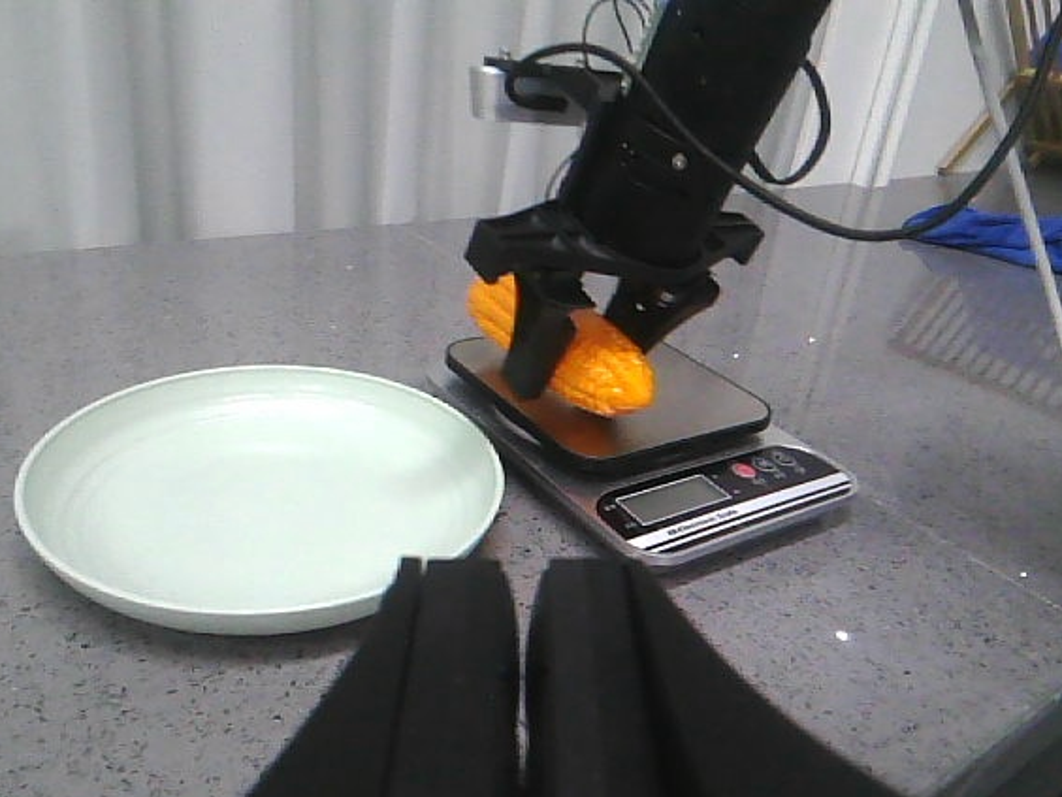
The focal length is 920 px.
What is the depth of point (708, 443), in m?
0.456
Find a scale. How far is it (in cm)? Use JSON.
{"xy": [673, 481], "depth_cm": 43.2}
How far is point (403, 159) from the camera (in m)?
0.805
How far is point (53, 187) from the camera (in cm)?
67.0
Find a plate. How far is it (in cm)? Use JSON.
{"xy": [230, 500], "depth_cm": 41.1}
